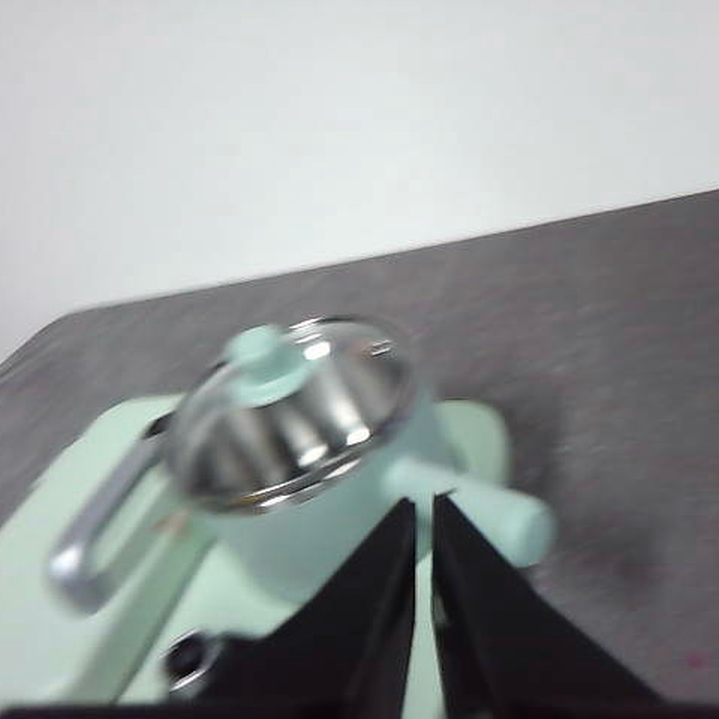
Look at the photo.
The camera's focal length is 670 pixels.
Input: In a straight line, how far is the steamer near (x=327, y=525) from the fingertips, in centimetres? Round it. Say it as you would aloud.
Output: twenty-three centimetres
